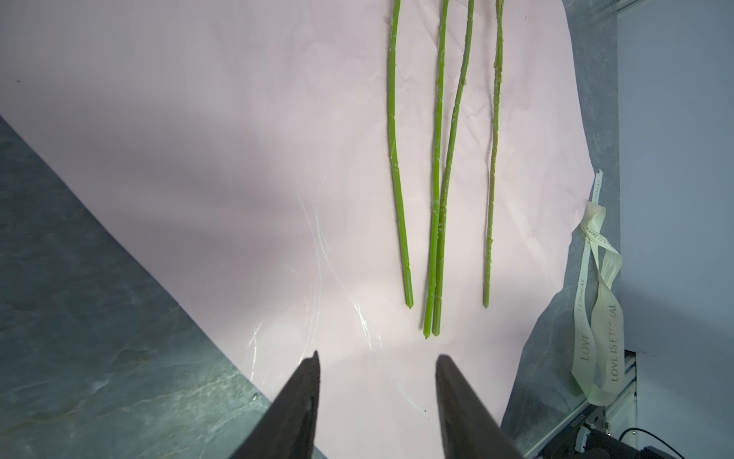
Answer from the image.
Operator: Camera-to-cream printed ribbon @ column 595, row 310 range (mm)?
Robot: 419 millimetres
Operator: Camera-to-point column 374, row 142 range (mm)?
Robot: 191 millimetres
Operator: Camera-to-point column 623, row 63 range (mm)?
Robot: 535 millimetres
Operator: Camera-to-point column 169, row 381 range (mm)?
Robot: 125 millimetres
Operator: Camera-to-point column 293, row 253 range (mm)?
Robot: 158 millimetres
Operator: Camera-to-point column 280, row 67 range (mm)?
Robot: 156 millimetres
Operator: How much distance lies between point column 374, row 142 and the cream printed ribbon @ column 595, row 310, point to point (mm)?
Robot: 467 millimetres
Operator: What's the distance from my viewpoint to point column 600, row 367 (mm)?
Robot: 385 millimetres
